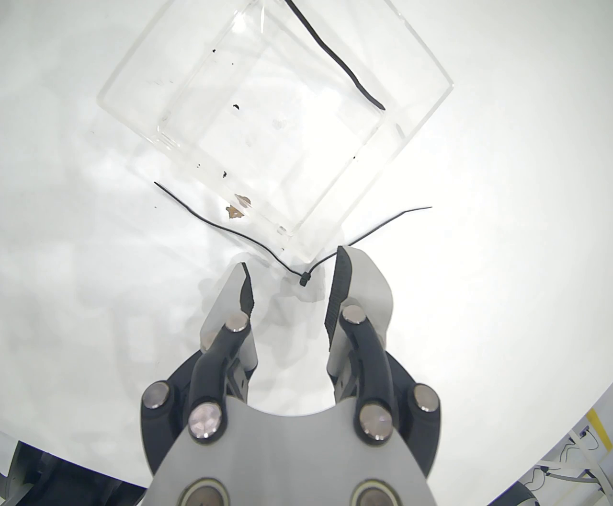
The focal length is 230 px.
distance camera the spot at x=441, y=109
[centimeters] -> About 13.8 centimeters
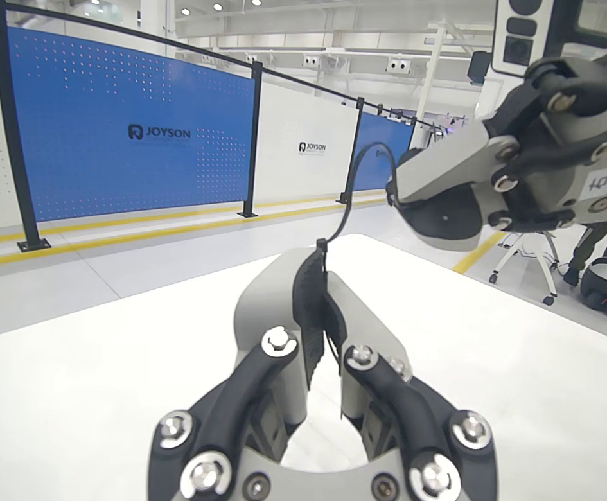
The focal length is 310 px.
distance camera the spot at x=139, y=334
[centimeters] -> About 36.5 centimeters
